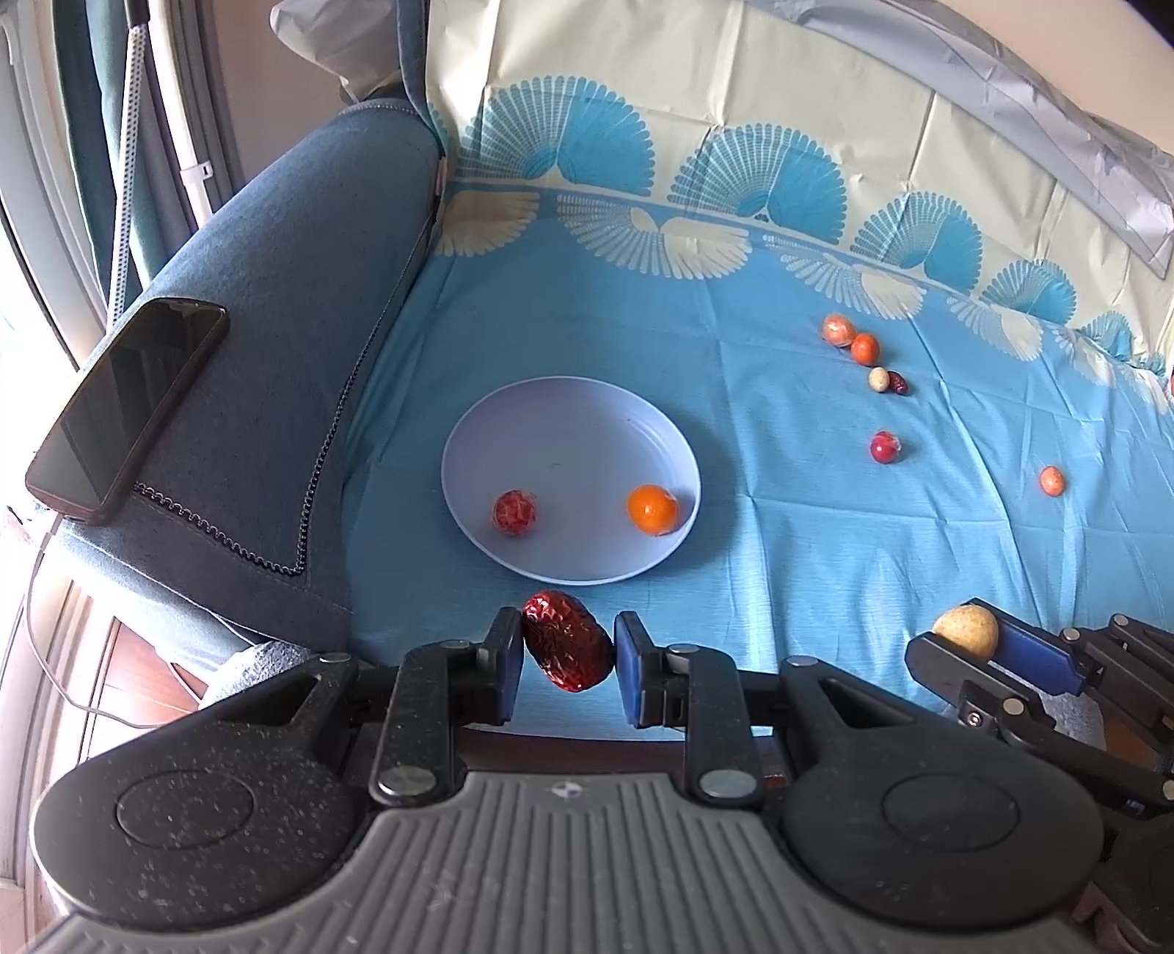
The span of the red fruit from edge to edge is 3.2 cm.
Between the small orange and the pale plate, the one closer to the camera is the small orange.
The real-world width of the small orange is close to 3.7 cm.
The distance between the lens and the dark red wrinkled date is 13.3 cm.
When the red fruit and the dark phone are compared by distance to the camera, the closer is the dark phone.
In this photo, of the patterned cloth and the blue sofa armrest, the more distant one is the patterned cloth.
